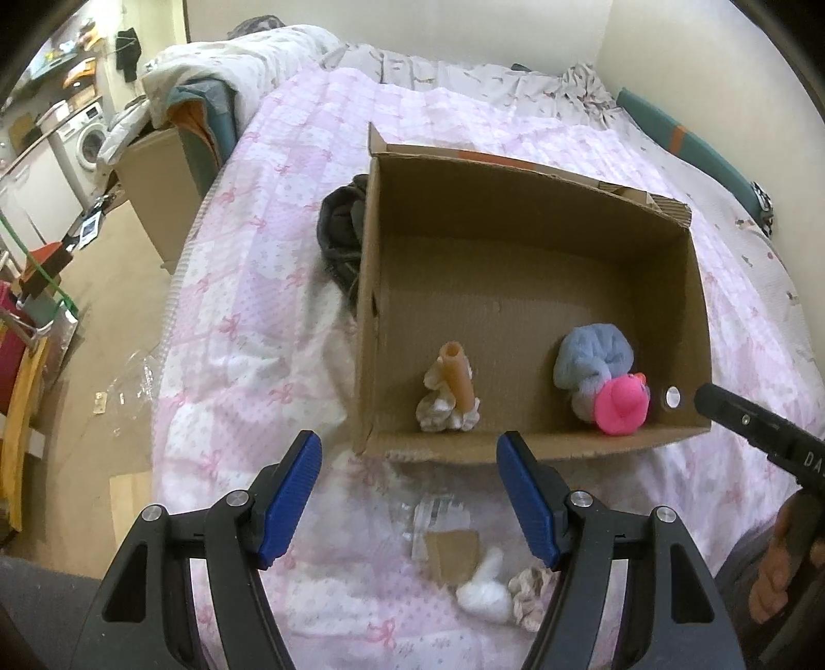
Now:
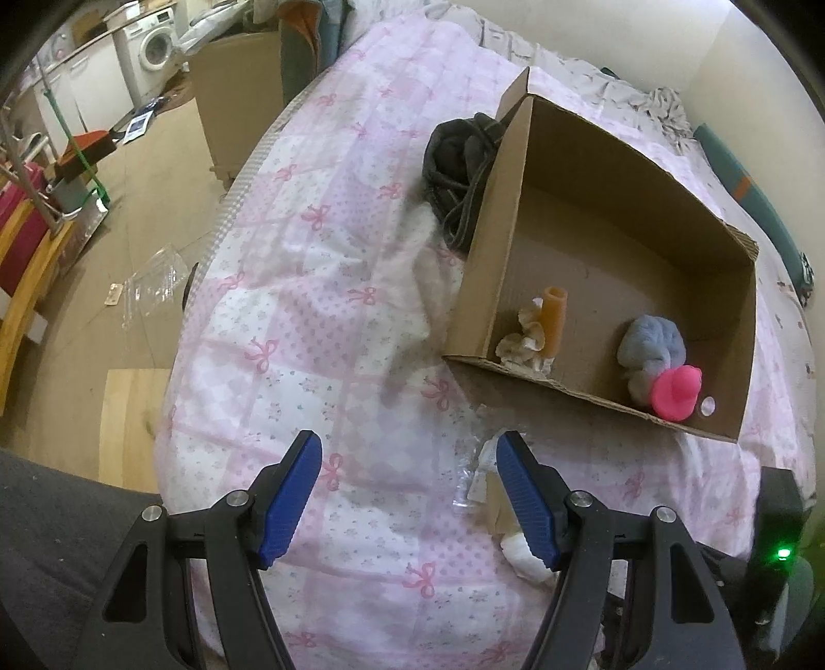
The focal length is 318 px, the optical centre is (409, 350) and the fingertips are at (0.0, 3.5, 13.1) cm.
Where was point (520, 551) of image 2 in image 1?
[471, 600]
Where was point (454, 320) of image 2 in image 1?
[361, 401]
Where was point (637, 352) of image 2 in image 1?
[571, 373]
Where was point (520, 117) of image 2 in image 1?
[371, 183]
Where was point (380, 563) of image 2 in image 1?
[342, 625]
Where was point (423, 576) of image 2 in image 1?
[384, 632]
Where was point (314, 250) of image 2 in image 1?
[234, 360]
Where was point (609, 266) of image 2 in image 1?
[524, 290]
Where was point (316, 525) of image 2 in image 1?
[281, 599]
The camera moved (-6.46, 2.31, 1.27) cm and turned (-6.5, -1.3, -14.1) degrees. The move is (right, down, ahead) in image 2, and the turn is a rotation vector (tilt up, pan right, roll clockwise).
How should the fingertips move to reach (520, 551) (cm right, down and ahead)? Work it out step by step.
Same point in image 1: (471, 600)
Lens distortion: too large to triangulate
Depth ≈ 16.4 cm
Right of the camera ≈ 7.1 cm
Down from the camera ≈ 12.8 cm
Offset = (right, down, depth) − fingertips = (7.1, 12.8, 16.4) − (0.0, 3.5, 13.1) = (7.1, 9.3, 3.3) cm
Would closing now pinch that exact spot? no
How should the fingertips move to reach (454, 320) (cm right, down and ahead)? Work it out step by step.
Same point in image 1: (361, 401)
Lens distortion: small
With the camera's turn undone = (361, 401) rotated by (6.5, 1.3, 14.1) degrees = (362, 353)
Disparity in x = 362 − 454 = -92 px
Pixels from centre = 362 − 409 = -47 px
Depth = (focal length × move right − pixels from centre × move ahead) ÷ disparity = (318 × (-6.46) − (-47) × 1.27) ÷ (-92) = (-2054.28 − (-59.69)) ÷ (-92) = -1994.59 ÷ (-92) = 21.7 cm
Right of the camera = (x − centre x) × depth ÷ focal length = (454 − 409) × 21.7 ÷ 318 = 3.1 cm
Down from the camera = (y − centre y) × depth ÷ focal length = (320 − 350) × 21.7 ÷ 318 = -2.0 cm
Offset = (right, down, depth) − fingertips = (3.1, -2.0, 21.7) − (0.0, 3.5, 13.1) = (3.1, -5.5, 8.6) cm
Would closing now pinch that exact spot? no
